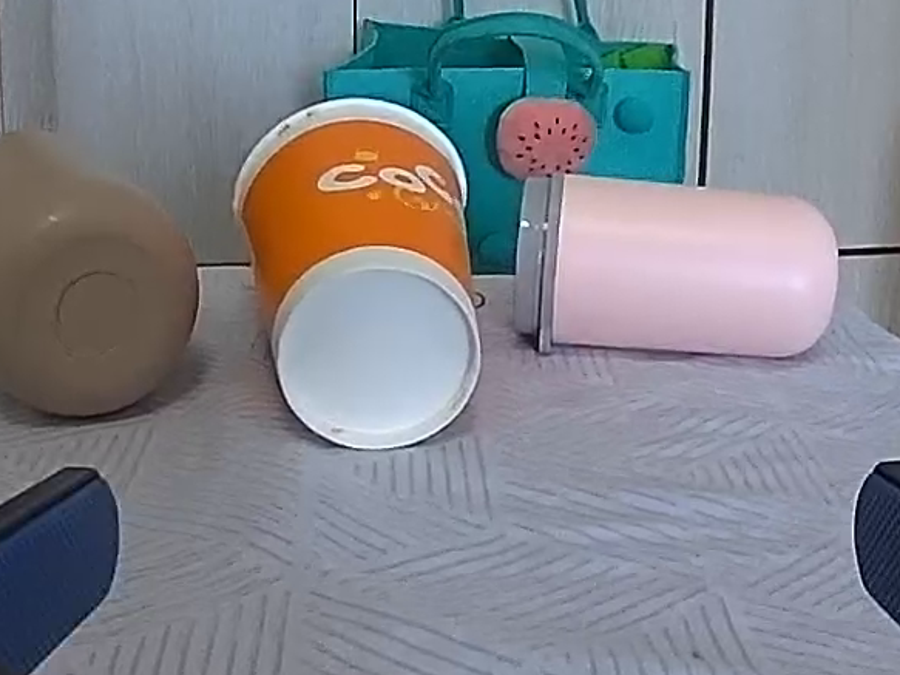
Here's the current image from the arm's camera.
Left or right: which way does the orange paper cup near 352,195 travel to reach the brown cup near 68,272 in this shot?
left
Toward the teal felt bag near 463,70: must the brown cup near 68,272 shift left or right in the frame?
right
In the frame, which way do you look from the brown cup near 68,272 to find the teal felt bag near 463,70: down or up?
up
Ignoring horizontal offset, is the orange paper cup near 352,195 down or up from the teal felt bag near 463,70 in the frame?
down
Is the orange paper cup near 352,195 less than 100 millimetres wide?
yes
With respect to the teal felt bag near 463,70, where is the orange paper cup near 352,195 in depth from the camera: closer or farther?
closer
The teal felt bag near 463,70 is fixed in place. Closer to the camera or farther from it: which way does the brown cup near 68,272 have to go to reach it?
farther
